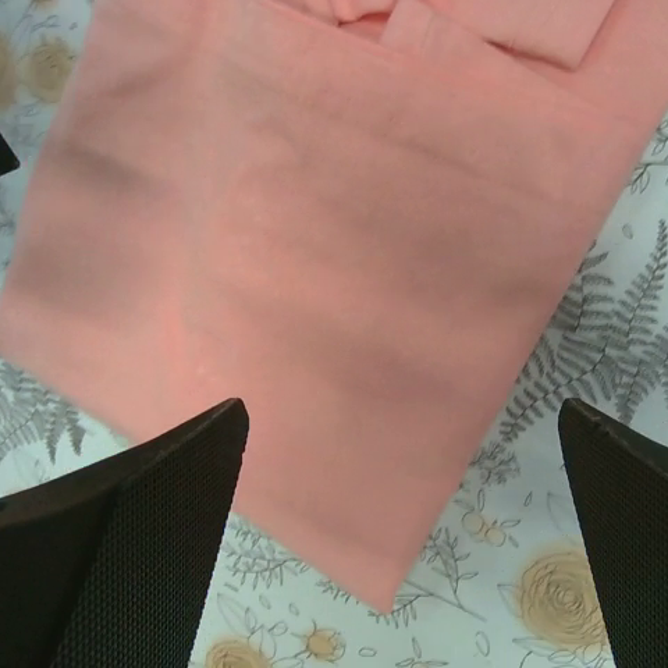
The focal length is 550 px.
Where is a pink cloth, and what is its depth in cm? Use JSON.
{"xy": [299, 216], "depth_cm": 21.5}
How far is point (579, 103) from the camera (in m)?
0.193
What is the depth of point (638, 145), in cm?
18.9
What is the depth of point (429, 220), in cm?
21.1
